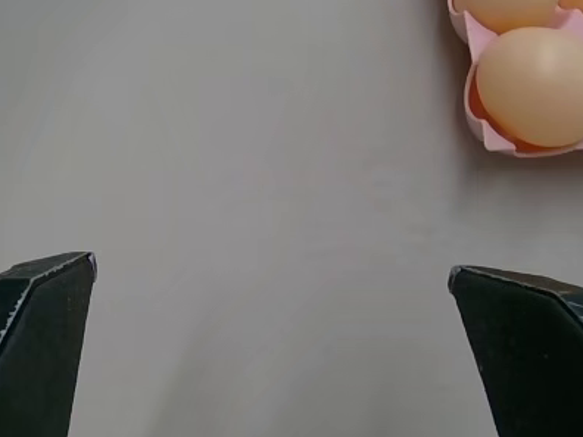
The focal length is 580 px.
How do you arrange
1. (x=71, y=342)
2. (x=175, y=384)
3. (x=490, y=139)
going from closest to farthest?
1. (x=71, y=342)
2. (x=175, y=384)
3. (x=490, y=139)

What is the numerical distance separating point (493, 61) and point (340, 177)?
69 mm

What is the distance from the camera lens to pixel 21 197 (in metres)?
0.206

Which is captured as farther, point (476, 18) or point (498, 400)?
point (476, 18)

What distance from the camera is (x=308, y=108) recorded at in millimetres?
235

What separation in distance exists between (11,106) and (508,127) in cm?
18.8

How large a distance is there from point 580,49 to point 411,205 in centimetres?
8.0

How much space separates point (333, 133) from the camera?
23.3 centimetres

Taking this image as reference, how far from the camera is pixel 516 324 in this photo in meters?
0.085

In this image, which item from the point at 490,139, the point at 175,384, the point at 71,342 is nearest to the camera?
the point at 71,342

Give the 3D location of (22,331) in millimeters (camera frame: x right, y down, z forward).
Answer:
(-31, 13, 65)

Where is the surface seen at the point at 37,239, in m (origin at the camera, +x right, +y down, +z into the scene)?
(-0.091, 0.007, 0.202)

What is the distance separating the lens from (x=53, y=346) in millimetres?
76

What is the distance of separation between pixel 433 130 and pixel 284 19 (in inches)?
3.05

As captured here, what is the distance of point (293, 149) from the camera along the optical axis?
0.745ft

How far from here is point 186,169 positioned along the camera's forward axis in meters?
0.218

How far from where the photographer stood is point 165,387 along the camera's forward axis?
185 mm

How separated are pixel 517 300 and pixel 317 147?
0.496 feet

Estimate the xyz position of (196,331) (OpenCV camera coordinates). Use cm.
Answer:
(-3.2, 3.8, 19.4)

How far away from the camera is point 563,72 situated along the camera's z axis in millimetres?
214

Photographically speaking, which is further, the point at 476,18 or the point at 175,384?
the point at 476,18

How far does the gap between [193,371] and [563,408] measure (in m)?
0.134
